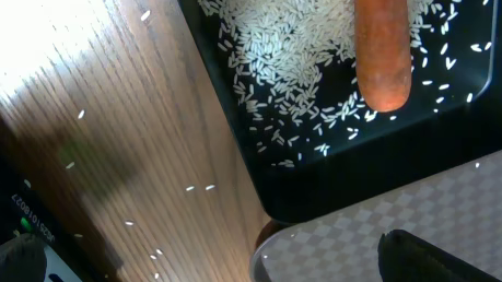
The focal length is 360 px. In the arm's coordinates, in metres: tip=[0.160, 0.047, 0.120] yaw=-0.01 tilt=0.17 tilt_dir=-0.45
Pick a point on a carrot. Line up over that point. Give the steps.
Carrot: pixel (383, 62)
Going straight down, the gripper lands at: (177, 69)
Gap right in the picture ~ 0.109 m
Gap up in the picture ~ 0.011 m
Picture right, in the arm's axes = (cos(yaw), sin(yaw)) = (cos(-0.01), sin(-0.01)) = (1.000, -0.010)
Picture up, in the arm's axes = (-sin(yaw), cos(yaw)) = (0.010, 1.000)
Move = gap right * picture right + gap up * picture up = 0.109 * (1.000, -0.010) + 0.011 * (0.010, 1.000) = (0.109, 0.010) m
Target = tip + move = (0.160, 0.047) + (0.109, 0.010) = (0.269, 0.057) m
Distance to move = sqrt(0.109**2 + 0.010**2) = 0.109 m
Lined up to begin with (within 0.02 m)? 0.109 >= 0.02, so no
